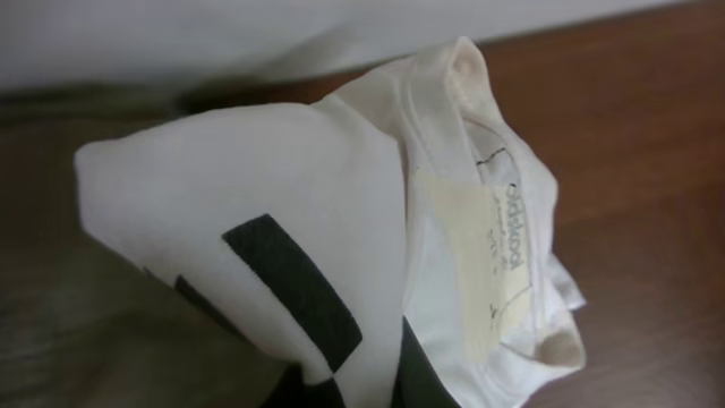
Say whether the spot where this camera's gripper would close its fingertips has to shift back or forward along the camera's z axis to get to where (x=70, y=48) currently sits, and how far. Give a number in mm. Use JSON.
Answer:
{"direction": "forward", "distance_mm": 99}

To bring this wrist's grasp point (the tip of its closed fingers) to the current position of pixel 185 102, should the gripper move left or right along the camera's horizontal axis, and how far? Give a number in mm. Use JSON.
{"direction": "left", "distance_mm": 123}

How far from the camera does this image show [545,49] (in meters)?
0.286

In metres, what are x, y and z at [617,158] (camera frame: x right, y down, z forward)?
(0.189, -0.035, 0.271)

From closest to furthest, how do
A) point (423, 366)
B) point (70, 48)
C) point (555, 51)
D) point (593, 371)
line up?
point (423, 366), point (70, 48), point (593, 371), point (555, 51)

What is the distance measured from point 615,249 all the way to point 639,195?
47mm

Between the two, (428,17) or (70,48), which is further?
(428,17)

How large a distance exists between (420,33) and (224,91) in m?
0.147

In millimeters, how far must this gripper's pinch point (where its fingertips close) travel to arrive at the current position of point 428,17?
233

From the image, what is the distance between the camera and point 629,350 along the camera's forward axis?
0.791 feet

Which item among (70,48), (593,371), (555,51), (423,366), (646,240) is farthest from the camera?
(555,51)

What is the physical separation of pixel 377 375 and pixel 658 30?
0.374m

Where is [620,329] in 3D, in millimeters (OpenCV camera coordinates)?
(171, 83, 244)

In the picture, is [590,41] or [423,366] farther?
[590,41]

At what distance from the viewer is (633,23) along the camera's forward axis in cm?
29.8

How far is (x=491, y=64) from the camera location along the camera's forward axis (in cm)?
28.0

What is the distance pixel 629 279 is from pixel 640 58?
0.582 ft

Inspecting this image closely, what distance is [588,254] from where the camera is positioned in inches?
9.98

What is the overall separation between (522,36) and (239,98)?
0.223 metres

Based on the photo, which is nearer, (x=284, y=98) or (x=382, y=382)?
(x=382, y=382)

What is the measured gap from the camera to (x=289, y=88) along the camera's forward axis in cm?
26.4

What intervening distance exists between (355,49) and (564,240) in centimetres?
20.1

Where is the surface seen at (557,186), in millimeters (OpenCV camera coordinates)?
(139, -13, 262)

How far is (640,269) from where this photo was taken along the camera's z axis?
0.254m

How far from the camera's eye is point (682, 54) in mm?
294

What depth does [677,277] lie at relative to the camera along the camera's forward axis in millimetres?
254

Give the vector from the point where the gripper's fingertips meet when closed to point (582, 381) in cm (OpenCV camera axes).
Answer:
(14.2, 8.0, 14.0)
